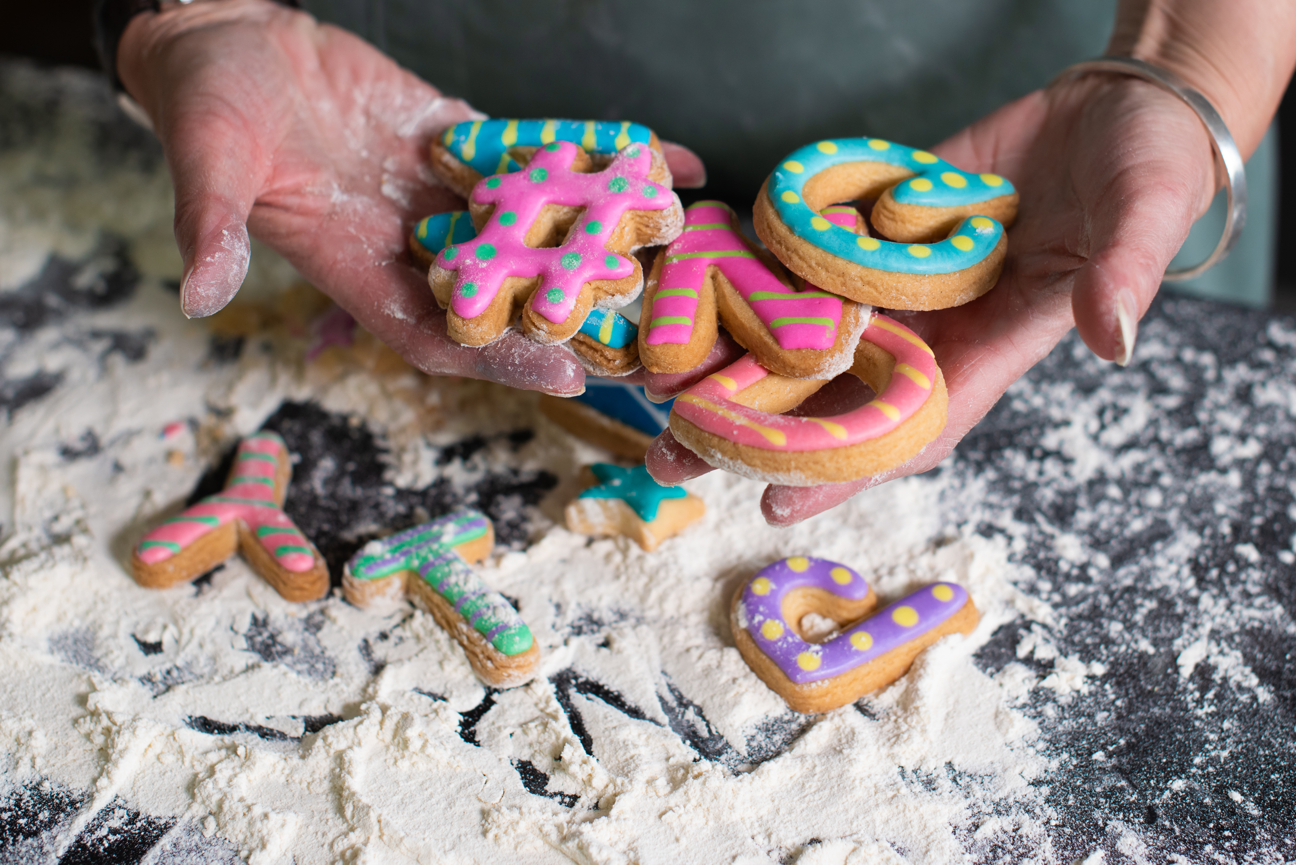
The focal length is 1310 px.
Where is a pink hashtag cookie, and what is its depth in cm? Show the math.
Location: (555, 243)
Opposite edges: (449, 310), (669, 173)
Apparent size = sqrt((669 - 449)^2 + (310 - 173)^2) = 259 px
Real size ≈ 6.8 cm
Distance = focal length * real size / apparent size = 1310 * 6.8 / 259 = 34.4 cm
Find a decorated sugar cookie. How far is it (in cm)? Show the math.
Location: (818, 443)
Opposite edges: (675, 437), (945, 393)
Apparent size = sqrt((945 - 675)^2 + (437 - 393)^2) = 274 px
Real size ≈ 6.4 cm
Distance = focal length * real size / apparent size = 1310 * 6.4 / 274 = 30.6 cm
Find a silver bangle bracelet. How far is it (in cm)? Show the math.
Location: (1217, 145)
Opposite edges: (1132, 57), (1240, 233)
Apparent size = sqrt((1240 - 1132)^2 + (233 - 57)^2) = 206 px
Real size ≈ 5.9 cm
Distance = focal length * real size / apparent size = 1310 * 5.9 / 206 = 37.5 cm
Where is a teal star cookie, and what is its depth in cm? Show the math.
Location: (631, 489)
Opposite edges: (590, 470), (683, 497)
Apparent size = sqrt((683 - 590)^2 + (497 - 470)^2) = 97 px
Real size ≈ 2.7 cm
Distance = focal length * real size / apparent size = 1310 * 2.7 / 97 = 36.5 cm
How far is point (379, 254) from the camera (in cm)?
37.3
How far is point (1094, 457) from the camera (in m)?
0.41
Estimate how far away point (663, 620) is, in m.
0.36
